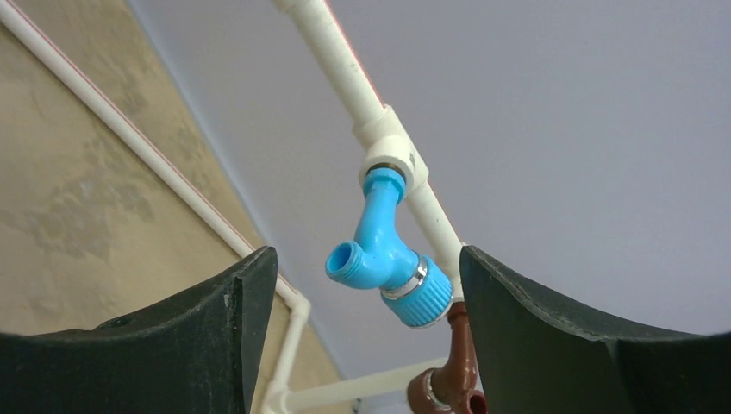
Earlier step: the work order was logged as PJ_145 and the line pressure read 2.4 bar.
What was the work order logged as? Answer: The work order was logged as PJ_145.
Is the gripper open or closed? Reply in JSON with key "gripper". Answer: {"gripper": "open"}
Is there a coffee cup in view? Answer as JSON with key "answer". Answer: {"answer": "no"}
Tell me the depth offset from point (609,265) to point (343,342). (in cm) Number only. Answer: 18.6
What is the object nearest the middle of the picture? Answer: a blue plastic faucet
